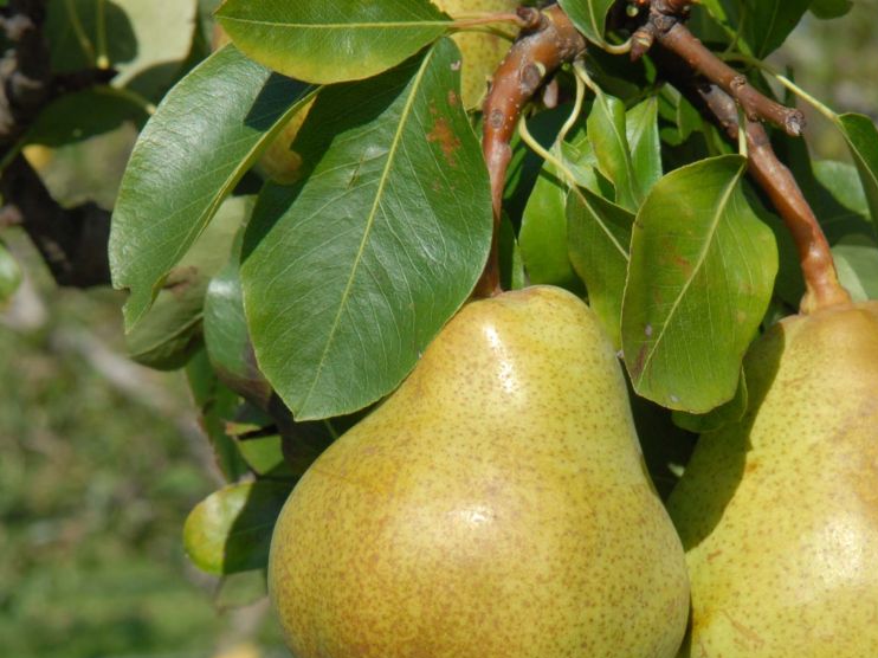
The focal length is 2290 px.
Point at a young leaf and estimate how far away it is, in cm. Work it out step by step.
Location: (367, 239)
Endpoints: (298, 417), (444, 39)
Size in the image = √((444 - 298)² + (417 - 39)²) = 405 px
Actual size ≈ 8.1 cm
Depth = focal length × actual size / size in the image = 2290 × 8.1 / 405 = 45.8 cm
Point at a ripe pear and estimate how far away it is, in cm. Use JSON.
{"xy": [870, 567], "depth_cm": 44.3}
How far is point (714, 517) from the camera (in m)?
0.472
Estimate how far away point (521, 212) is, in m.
0.495
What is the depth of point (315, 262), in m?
0.456
